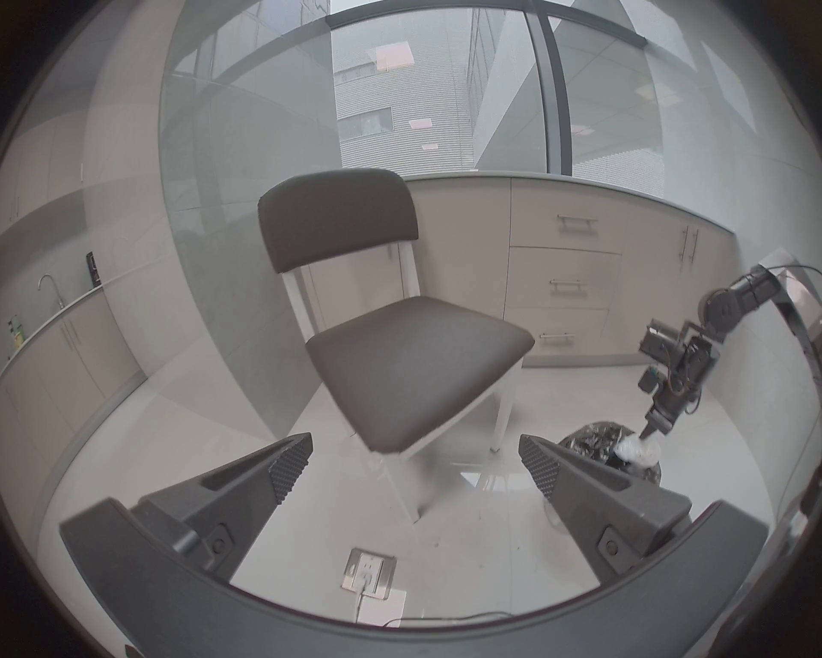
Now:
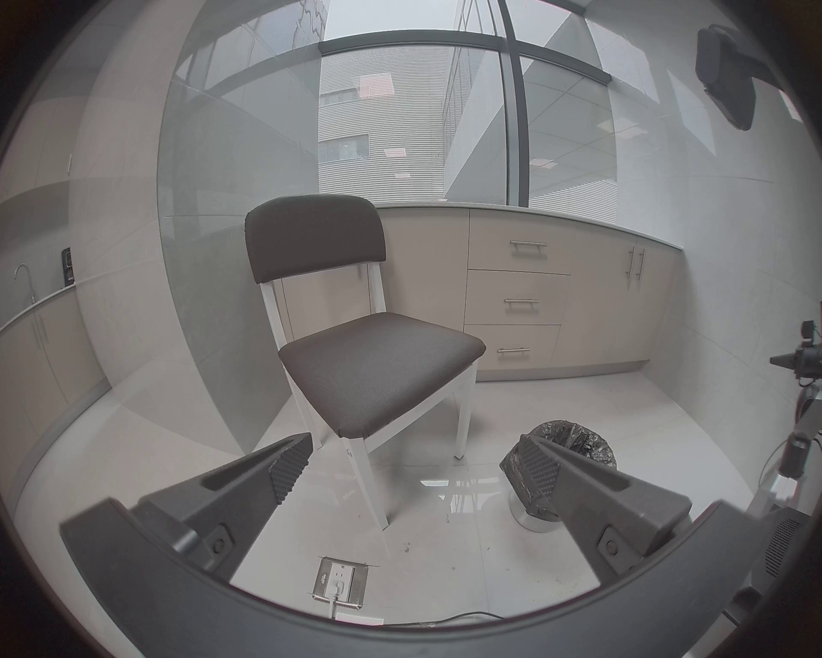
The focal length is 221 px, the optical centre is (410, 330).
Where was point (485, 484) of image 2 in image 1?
[520, 480]
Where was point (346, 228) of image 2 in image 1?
[373, 205]
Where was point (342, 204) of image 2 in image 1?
[366, 179]
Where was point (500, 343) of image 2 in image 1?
[543, 328]
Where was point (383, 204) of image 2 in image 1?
[413, 177]
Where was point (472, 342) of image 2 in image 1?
[519, 336]
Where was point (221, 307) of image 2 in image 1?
[246, 298]
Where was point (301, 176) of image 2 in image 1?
[322, 153]
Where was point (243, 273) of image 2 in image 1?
[264, 260]
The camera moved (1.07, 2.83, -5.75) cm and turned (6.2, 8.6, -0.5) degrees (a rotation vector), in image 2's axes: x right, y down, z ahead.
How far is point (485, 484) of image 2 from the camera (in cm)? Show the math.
In image 1: (520, 480)
Lens distortion: too large to triangulate
Estimated depth: about 58.0 cm
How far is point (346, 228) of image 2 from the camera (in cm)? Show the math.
In image 1: (373, 205)
Lens distortion: too large to triangulate
Estimated depth: about 56.3 cm
